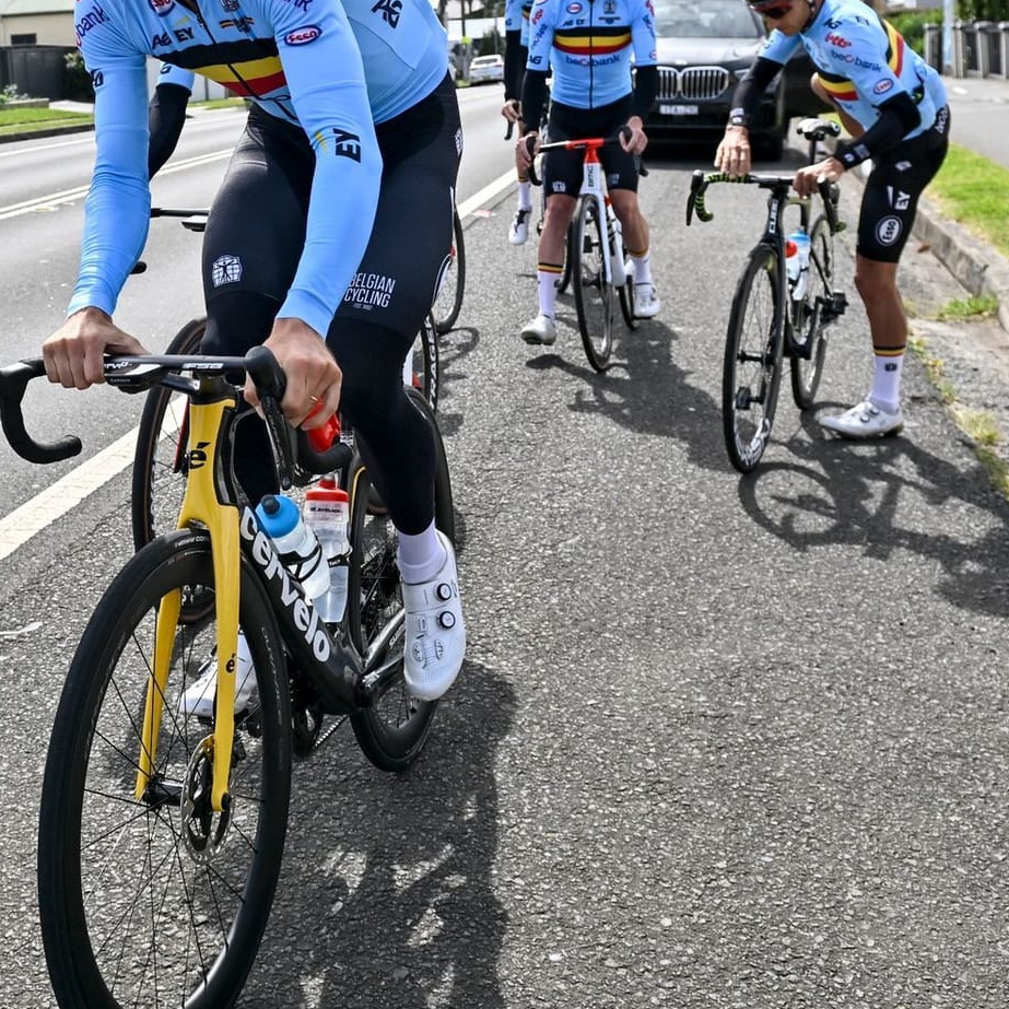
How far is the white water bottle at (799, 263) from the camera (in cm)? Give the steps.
Opposite edges: (798, 229), (797, 298)
Real size: about 26.5 cm
Size in the image = sqrt((798 - 797)^2 + (298 - 229)^2) = 69 px
Focal length: about 1910 px
Depth = focal length * real size / size in the image = 1910 * 26.5 / 69 = 733.6 cm
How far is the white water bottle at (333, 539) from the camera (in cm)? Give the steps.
Opposite edges: (326, 477), (326, 622)
Real size: about 29.6 cm
Size in the image = 622 - 477 = 145 px
Depth = focal length * real size / size in the image = 1910 * 29.6 / 145 = 389.9 cm
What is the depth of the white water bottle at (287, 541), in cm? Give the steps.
Opposite edges: (264, 496), (328, 590)
Real size: about 21.0 cm
Size in the image = sqrt((328 - 264)^2 + (590 - 496)^2) = 114 px
Depth = focal length * real size / size in the image = 1910 * 21.0 / 114 = 351.8 cm
